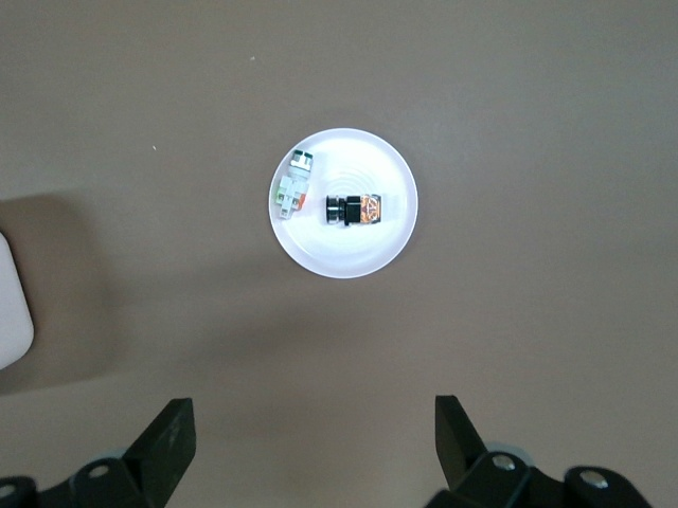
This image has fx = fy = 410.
What distance is there between the spot at (x=468, y=211) and the spot at (x=337, y=288)? Answer in mm. Reply in plain English.
=> Approximately 195 mm.
Estimate the camera's range to the spot at (x=345, y=314). Answer in mm. Reply in plain English.
=> Looks like 543 mm.
I need the actual distance from the spot at (x=457, y=202) to the spot at (x=248, y=412), not the on-screen one. Answer in mm. Reply in plain English.
=> About 397 mm, straight-line.
Say the depth of the spot at (x=457, y=202). Answer in mm. Reply in plain English.
=> Somewhere near 520 mm.
Distance of the spot at (x=452, y=176) relative to the spot at (x=19, y=438)? Answer in mm. Reply in plain English.
=> Approximately 700 mm.
Quick one: depth of the spot at (x=337, y=288)? Answer in mm. Reply in plain English.
=> Its depth is about 538 mm.
What's the distance to the spot at (x=19, y=438) from the camera position? Answer in mm. Reply in plain English.
=> Looks like 577 mm.
Please tell me the depth of the spot at (x=468, y=211) as seen from the camera. Answer in mm. Reply in plain English.
=> 521 mm, roughly.
